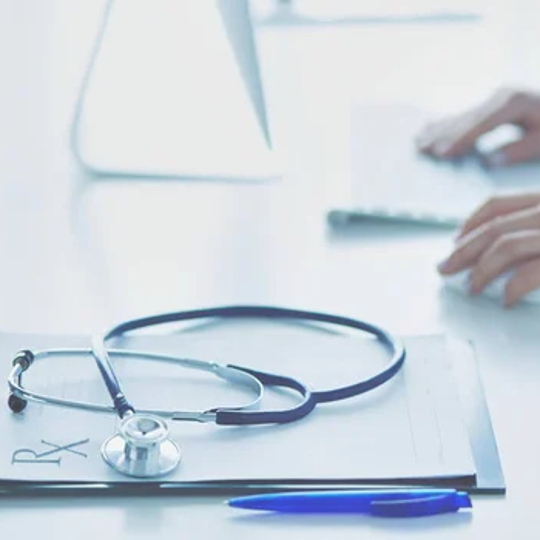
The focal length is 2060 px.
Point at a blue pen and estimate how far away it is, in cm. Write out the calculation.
Pixel: (361, 502)
Opposite edges: (229, 502), (469, 502)
Size in pixels = 469 - 229 = 240 px
Physical size ~ 13.1 cm
Distance from the camera = focal length * physical size / size in pixels = 2060 * 13.1 / 240 = 112.4 cm
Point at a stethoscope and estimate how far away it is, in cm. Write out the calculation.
Pixel: (153, 429)
Opposite edges: (14, 411), (403, 355)
Size in pixels = sqrt((403 - 14)**2 + (411 - 355)**2) = 393 px
Physical size ~ 21.9 cm
Distance from the camera = focal length * physical size / size in pixels = 2060 * 21.9 / 393 = 114.8 cm
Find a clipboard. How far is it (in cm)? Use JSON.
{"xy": [466, 403], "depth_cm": 124.2}
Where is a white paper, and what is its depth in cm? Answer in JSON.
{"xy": [235, 454], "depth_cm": 115.8}
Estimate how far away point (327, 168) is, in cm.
159.3
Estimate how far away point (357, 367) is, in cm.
127.1
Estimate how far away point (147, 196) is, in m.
1.523
